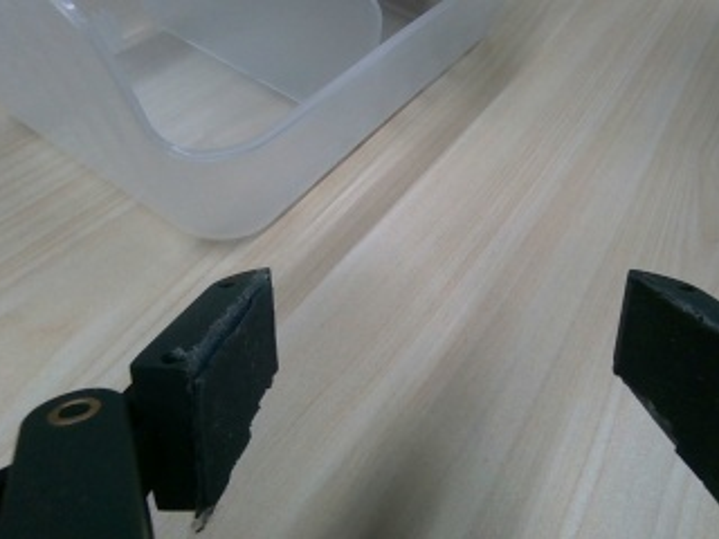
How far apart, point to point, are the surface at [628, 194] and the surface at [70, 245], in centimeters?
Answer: Just about 22.5 cm.
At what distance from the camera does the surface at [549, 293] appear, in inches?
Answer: The depth is 7.0 in.
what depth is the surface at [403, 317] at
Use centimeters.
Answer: It's 16.9 cm away.
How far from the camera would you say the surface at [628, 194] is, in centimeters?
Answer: 21.0 cm from the camera.
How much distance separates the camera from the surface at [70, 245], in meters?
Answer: I'd say 0.178 m.
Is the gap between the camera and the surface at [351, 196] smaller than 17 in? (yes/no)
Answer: yes
